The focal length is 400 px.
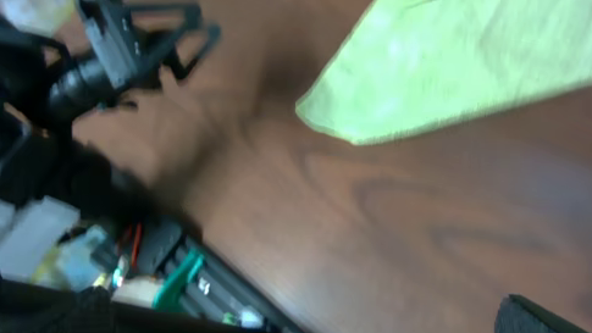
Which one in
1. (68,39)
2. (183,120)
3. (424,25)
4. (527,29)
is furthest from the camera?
(68,39)

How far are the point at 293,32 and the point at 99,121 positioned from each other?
0.368 meters

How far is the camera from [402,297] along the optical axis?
393 millimetres

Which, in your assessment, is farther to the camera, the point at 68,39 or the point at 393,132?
the point at 68,39

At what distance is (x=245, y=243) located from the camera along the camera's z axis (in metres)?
0.484

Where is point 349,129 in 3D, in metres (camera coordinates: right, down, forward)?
(0.068, -0.046, 0.501)

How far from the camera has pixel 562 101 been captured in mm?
423

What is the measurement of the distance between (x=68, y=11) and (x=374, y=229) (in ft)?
3.587

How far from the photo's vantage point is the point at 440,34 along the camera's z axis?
1.688 feet

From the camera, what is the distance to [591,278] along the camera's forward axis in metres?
0.343

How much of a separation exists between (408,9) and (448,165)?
0.815ft

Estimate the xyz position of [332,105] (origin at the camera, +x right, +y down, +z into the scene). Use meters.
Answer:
(0.048, -0.080, 0.527)

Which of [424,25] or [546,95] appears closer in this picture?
[546,95]

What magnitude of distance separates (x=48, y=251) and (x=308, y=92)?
36.7 cm

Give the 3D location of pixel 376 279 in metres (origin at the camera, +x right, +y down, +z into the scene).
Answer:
(0.084, 0.119, 0.409)

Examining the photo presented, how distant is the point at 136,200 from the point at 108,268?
9.7 centimetres

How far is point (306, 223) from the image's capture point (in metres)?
0.466

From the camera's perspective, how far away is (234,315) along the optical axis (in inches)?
17.19

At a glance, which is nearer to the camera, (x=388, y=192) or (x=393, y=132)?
(x=388, y=192)

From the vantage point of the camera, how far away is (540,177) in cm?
39.6

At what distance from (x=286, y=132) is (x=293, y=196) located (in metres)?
0.096

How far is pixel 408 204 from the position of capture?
432 mm

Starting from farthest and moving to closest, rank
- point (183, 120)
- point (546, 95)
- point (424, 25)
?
point (183, 120)
point (424, 25)
point (546, 95)
